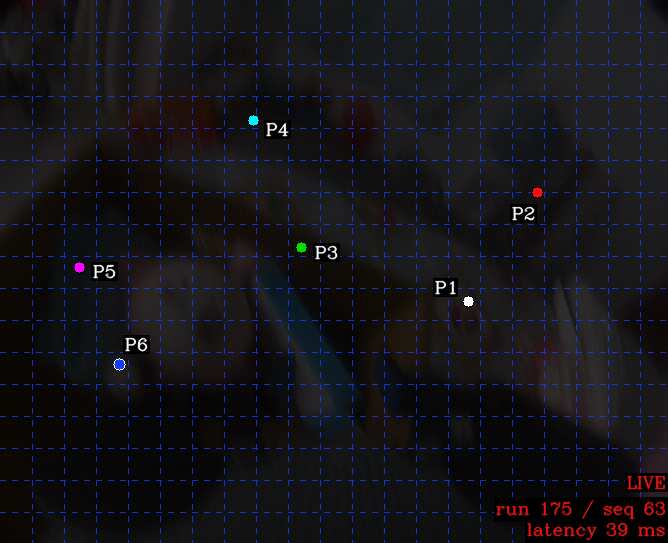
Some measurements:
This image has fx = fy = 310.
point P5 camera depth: 167 mm
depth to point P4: 1266 mm
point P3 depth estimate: 209 mm
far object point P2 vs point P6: point P2
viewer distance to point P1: 430 mm
